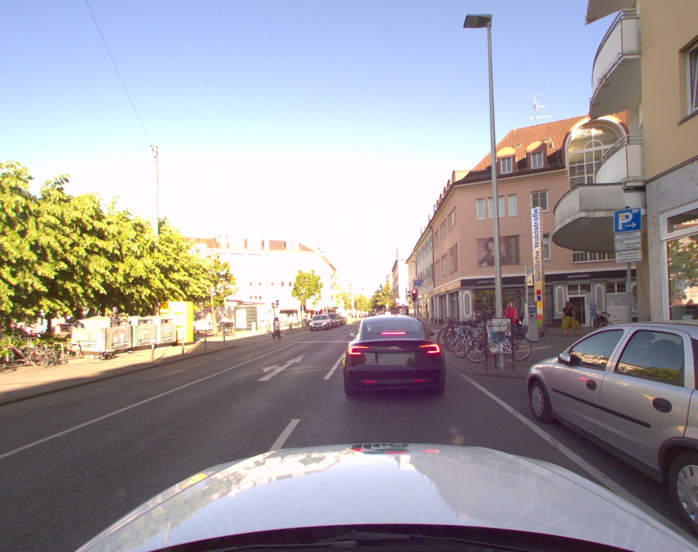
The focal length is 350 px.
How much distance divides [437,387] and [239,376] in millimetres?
5294

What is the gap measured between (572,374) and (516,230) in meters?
24.4

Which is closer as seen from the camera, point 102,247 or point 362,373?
point 362,373

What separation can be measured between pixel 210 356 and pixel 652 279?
49.9ft

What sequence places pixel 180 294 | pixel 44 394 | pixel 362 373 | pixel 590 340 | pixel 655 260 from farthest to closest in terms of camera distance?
pixel 180 294, pixel 44 394, pixel 655 260, pixel 362 373, pixel 590 340

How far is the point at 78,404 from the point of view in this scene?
690cm

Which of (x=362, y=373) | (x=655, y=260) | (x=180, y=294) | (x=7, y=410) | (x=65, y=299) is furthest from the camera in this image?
(x=180, y=294)

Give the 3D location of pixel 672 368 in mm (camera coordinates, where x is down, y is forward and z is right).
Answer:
(679, 2396, 2425)

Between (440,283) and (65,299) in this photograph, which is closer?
(65,299)

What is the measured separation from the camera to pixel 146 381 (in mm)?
9343

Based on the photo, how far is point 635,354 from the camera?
111 inches

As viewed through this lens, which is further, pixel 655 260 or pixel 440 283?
pixel 440 283

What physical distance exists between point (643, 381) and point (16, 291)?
17425 mm

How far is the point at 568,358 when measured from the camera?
379 cm

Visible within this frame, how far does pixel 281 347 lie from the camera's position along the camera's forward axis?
1671cm

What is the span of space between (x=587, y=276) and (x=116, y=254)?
2729 cm

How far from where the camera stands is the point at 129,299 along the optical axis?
18.0 metres

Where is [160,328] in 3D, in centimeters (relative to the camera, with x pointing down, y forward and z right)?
(265, 1810, -930)

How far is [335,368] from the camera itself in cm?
943

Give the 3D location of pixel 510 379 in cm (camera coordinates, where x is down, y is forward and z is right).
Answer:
(218, 710, 346)

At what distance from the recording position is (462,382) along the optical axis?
23.0 ft

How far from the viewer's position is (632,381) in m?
2.71

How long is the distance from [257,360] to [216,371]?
2156mm
